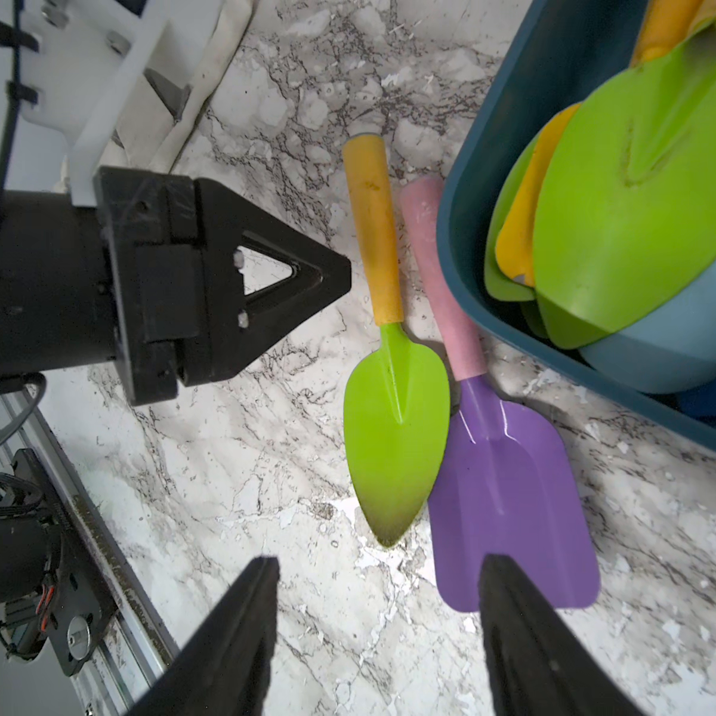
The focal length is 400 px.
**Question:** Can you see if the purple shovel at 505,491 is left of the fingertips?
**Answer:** no

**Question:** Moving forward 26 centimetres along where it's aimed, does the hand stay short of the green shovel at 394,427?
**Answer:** no

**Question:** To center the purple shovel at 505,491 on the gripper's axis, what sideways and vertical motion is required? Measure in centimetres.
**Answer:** 6.7 centimetres to the right, then 5.6 centimetres down

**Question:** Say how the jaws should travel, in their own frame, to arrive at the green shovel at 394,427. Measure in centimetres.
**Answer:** 1.4 centimetres to the right, then 5.0 centimetres down, then 12.7 centimetres forward

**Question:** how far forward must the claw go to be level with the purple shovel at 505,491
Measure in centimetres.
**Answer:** around 8.7 centimetres

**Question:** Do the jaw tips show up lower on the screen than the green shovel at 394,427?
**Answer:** yes

